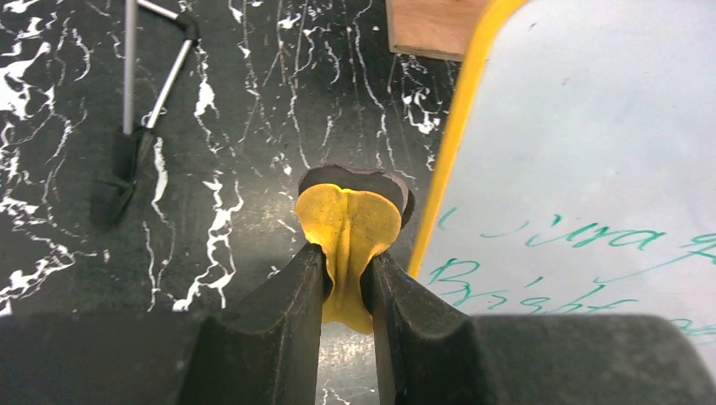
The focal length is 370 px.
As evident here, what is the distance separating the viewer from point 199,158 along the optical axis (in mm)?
274

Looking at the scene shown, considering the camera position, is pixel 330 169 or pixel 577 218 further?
pixel 577 218

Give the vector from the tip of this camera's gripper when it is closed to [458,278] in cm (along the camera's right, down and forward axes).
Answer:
(6.0, 2.1, 4.8)

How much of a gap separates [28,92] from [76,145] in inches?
1.88

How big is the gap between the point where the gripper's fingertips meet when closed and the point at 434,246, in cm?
5.3

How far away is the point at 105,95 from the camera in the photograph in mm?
262

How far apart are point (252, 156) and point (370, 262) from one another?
0.192 m

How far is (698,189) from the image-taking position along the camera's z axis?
5.02 inches

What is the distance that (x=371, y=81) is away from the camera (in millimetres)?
327

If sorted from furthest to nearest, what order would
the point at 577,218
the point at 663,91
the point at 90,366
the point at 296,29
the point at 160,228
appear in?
the point at 296,29, the point at 160,228, the point at 577,218, the point at 663,91, the point at 90,366

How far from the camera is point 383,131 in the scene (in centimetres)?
32.3

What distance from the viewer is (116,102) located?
26.4 cm

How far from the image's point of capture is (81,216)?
0.246 metres

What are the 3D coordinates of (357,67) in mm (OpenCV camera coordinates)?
(5, -125, 326)

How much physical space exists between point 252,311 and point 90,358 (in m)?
0.048

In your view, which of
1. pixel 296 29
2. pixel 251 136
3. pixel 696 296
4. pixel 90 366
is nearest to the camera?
pixel 90 366

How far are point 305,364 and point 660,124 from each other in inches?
5.07

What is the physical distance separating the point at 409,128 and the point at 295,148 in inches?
4.17

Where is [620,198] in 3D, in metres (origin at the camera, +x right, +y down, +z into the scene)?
(0.102, -0.003, 0.137)

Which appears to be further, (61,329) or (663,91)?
(663,91)

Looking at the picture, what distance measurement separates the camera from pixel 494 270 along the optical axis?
186mm

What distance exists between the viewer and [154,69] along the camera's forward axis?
0.275 m

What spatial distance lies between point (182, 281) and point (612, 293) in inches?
10.34

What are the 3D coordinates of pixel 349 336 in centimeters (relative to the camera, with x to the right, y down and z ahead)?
(-0.1, 10.2, 28.5)

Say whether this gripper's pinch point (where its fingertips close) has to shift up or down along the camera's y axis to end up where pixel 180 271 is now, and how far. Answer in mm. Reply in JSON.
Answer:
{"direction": "down", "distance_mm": 29}

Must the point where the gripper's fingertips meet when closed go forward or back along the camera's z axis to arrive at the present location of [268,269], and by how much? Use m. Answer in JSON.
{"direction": "forward", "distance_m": 0.126}
